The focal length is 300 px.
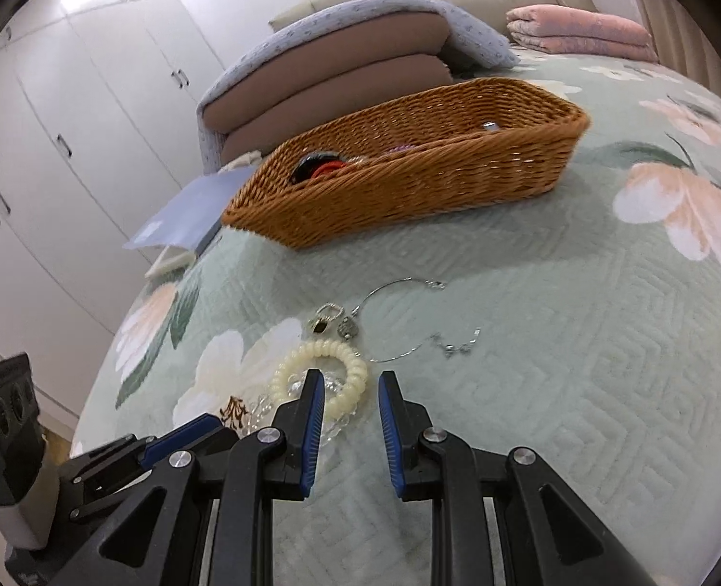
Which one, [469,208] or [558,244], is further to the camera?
[469,208]

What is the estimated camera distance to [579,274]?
0.425ft

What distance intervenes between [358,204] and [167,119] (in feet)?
5.269

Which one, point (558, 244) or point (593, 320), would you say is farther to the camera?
point (558, 244)

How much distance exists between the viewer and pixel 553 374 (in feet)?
0.347

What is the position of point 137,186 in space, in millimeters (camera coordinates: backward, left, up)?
(-980, 989, 491)

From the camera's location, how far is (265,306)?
224 millimetres

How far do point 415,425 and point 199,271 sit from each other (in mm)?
339

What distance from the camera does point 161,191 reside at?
3.632ft

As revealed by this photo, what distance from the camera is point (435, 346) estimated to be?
0.142 metres

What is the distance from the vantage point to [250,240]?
32.2 centimetres

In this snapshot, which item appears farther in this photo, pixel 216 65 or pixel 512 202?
pixel 216 65

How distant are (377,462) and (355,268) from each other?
5.14 inches

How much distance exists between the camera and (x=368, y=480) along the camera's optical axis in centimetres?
11.0

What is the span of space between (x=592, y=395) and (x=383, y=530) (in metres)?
0.104

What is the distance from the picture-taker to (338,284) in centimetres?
20.3

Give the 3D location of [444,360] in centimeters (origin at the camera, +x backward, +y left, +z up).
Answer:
(-13.5, -4.0, -3.2)
